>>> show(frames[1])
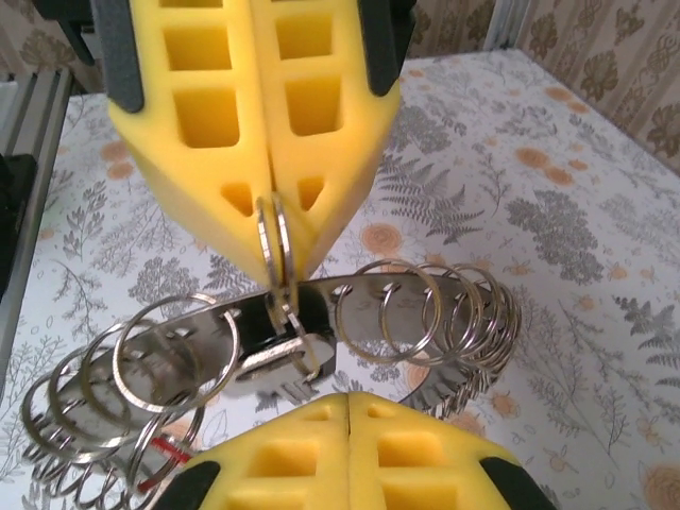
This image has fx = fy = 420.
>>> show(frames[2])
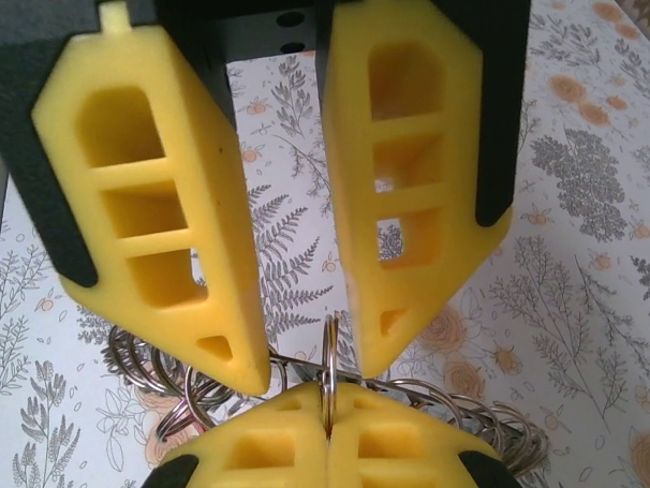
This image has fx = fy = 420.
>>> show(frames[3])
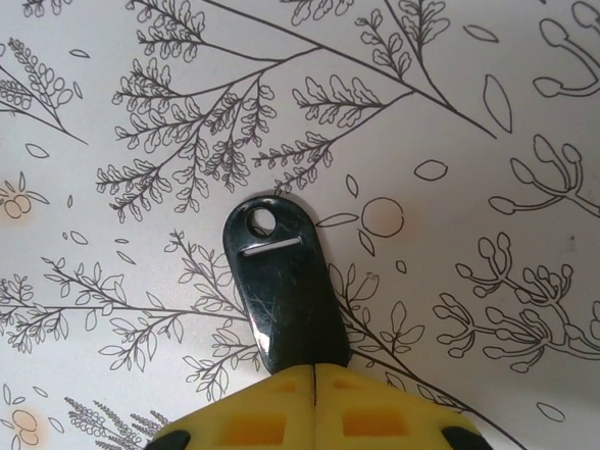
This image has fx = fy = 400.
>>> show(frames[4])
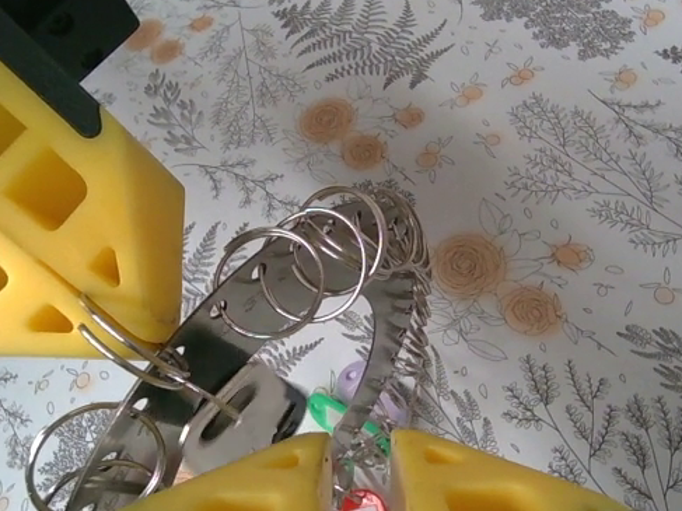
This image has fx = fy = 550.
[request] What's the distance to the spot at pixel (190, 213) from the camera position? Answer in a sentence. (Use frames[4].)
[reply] The spot at pixel (190, 213) has a depth from the camera of 36.3 centimetres.
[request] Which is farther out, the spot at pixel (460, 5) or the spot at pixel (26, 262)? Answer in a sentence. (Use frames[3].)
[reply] Comparing how far the spot at pixel (460, 5) and the spot at pixel (26, 262) are from the camera, the farther is the spot at pixel (26, 262).
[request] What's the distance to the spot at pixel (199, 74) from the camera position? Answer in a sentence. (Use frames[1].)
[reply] The estimated depth of the spot at pixel (199, 74) from the camera is 6.9 centimetres.
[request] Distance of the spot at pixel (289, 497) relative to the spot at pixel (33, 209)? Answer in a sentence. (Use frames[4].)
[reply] The Euclidean distance from the spot at pixel (33, 209) to the spot at pixel (289, 497) measures 6.3 centimetres.
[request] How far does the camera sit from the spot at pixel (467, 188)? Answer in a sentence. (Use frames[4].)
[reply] Relative to the camera, the spot at pixel (467, 188) sits at a depth of 32.4 centimetres.
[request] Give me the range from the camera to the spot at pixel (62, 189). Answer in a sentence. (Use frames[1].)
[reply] Measured from the camera, the spot at pixel (62, 189) is 44.0 centimetres away.
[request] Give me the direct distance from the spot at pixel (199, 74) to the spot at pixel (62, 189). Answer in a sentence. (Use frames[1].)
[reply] The distance separating the spot at pixel (199, 74) and the spot at pixel (62, 189) is roughly 46.5 centimetres.
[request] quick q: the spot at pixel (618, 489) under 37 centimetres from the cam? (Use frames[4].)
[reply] yes
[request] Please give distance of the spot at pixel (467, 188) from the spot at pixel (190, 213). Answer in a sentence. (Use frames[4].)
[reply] The spot at pixel (467, 188) and the spot at pixel (190, 213) are 17.9 centimetres apart.
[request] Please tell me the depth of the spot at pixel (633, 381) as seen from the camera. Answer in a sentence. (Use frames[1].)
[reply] The scene depth at the spot at pixel (633, 381) is 32.2 centimetres.
